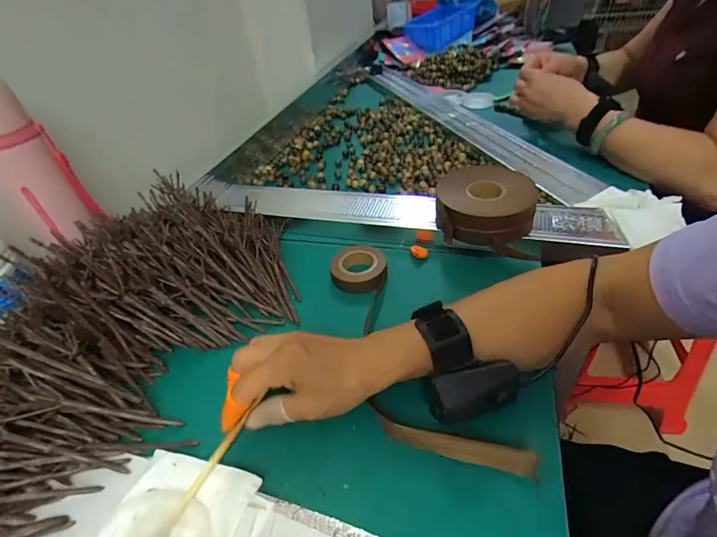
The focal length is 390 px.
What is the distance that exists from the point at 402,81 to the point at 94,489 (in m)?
0.940

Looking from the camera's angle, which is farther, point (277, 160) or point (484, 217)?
point (277, 160)

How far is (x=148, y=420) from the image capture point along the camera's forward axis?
33.5 cm

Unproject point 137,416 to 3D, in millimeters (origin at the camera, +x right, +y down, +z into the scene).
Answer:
(-188, 126, 336)

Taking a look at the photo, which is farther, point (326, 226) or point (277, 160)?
point (277, 160)

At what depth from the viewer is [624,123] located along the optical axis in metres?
0.536

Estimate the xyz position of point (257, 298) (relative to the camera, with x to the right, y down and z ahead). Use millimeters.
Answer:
(-110, 33, 428)

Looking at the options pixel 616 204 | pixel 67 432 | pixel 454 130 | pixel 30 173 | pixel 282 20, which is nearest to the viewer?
pixel 67 432

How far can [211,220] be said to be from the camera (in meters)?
0.461

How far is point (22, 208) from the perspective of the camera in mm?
415

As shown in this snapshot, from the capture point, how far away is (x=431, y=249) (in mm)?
479

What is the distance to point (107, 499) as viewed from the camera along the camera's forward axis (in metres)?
0.298

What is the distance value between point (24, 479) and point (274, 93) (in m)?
1.171

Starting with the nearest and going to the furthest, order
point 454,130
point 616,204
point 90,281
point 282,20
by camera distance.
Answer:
1. point 90,281
2. point 616,204
3. point 454,130
4. point 282,20

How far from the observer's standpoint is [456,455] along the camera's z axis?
0.955ft

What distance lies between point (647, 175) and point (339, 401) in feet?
1.676

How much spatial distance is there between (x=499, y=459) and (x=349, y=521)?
11.4cm

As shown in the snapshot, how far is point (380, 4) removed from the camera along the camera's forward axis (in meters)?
1.317

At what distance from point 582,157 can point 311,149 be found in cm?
44.8

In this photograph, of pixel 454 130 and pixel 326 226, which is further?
pixel 454 130

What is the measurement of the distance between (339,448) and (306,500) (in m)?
0.043

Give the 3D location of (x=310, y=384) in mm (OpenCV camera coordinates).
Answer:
(-36, 87, 296)

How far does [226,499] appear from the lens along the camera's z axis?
28.3cm
